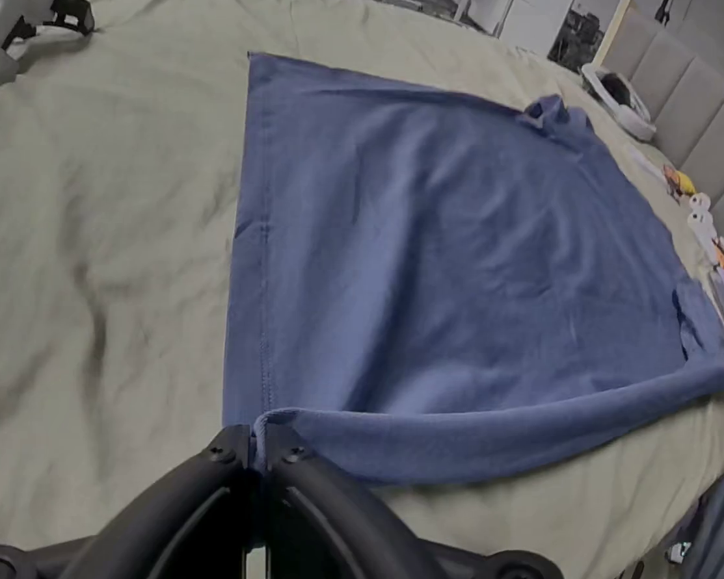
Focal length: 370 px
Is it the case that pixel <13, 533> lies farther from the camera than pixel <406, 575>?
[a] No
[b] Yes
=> b
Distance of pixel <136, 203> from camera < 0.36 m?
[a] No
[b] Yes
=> b
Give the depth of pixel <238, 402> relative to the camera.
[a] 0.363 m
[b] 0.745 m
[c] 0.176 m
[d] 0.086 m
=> c
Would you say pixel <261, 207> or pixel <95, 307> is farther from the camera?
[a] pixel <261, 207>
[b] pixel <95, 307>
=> a
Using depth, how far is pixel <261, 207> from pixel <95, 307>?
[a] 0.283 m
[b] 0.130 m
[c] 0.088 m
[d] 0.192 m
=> b
